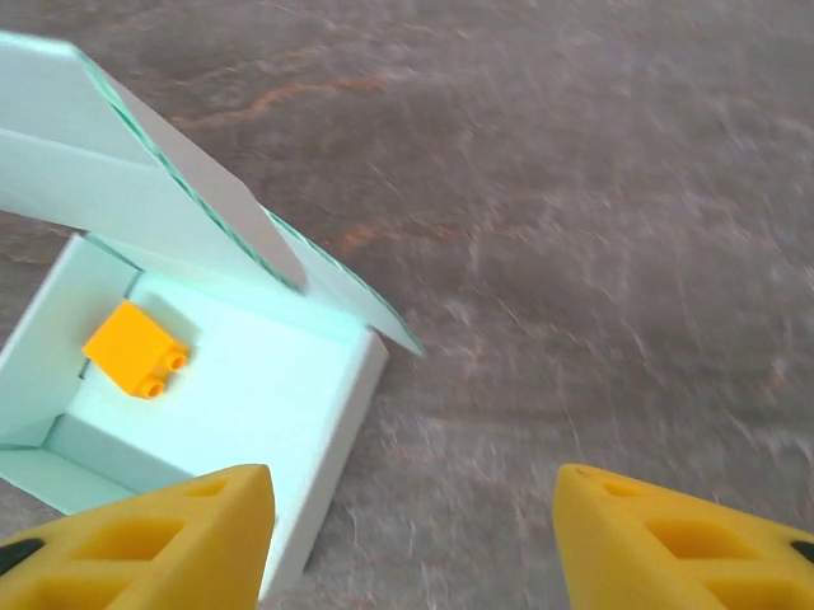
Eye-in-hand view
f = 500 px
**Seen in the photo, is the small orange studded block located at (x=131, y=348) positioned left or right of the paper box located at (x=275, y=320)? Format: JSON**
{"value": "left"}

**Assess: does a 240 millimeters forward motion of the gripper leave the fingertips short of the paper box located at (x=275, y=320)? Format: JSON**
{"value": false}

